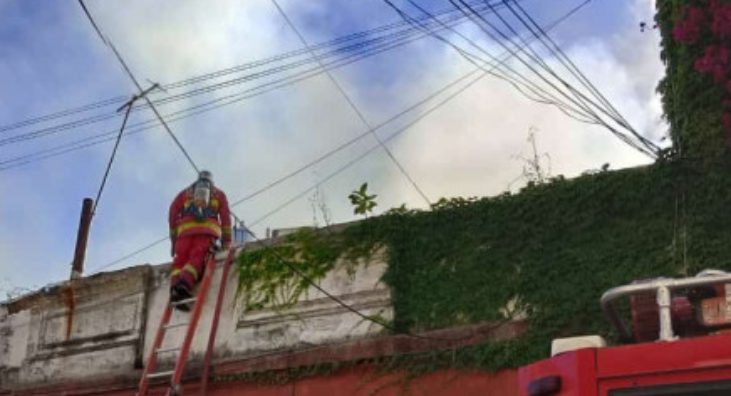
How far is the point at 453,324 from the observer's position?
11660 mm

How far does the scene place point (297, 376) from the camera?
12.1 metres

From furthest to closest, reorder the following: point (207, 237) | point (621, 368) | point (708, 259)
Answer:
point (207, 237) → point (708, 259) → point (621, 368)

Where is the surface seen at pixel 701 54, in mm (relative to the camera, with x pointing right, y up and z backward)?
(3395, 1456, -12102)

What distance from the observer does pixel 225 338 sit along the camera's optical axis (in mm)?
12849

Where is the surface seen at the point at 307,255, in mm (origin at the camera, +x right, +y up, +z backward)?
(-635, -632, -12794)

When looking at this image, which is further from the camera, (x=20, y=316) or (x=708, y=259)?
(x=20, y=316)

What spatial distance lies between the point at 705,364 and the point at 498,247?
23.7 feet

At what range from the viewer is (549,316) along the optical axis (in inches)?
435

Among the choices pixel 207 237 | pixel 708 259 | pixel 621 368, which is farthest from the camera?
pixel 207 237

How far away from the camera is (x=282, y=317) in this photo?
41.3 feet

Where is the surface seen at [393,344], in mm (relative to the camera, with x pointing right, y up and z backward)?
(268, -1451, -11686)

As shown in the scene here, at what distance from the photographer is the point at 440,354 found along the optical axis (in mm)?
11375

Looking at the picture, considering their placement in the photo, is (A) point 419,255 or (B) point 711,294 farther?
(A) point 419,255

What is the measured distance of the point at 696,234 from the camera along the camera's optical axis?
35.8 feet

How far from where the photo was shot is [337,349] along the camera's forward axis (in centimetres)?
1197

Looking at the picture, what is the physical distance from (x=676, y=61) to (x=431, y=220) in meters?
3.03

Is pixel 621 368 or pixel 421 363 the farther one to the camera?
pixel 421 363

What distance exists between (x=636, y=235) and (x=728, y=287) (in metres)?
6.14

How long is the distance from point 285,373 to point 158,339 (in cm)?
158

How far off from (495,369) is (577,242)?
4.93 feet

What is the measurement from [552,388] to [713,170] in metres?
6.84

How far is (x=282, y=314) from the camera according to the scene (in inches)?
497
